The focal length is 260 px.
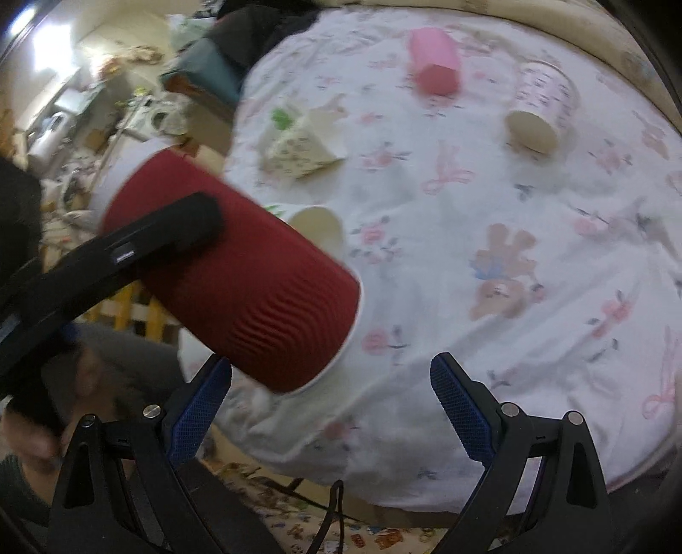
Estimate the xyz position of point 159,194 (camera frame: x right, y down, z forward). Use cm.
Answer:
(-6.9, -3.6, 8.6)

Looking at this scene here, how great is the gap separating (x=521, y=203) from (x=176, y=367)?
0.446m

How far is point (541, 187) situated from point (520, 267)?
0.258 feet

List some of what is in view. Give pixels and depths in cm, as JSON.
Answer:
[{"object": "red ribbed cup", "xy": [239, 273], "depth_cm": 9.5}]

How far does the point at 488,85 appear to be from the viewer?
19.6cm

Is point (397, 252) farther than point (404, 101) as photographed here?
No

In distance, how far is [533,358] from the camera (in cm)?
12.9

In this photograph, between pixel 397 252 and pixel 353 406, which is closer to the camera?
pixel 353 406

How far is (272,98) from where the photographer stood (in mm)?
413

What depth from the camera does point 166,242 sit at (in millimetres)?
74

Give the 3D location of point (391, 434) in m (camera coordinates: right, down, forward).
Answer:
(0.044, 0.111, 0.165)

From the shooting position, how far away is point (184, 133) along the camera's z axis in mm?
719

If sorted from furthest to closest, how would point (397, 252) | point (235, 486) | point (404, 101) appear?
point (235, 486), point (404, 101), point (397, 252)

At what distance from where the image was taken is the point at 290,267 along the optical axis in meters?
0.102

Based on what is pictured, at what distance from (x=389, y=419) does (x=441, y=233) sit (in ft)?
0.498

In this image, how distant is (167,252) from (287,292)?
0.160 ft

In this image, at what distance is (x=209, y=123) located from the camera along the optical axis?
72.6 cm

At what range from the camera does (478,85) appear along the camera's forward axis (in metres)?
0.204
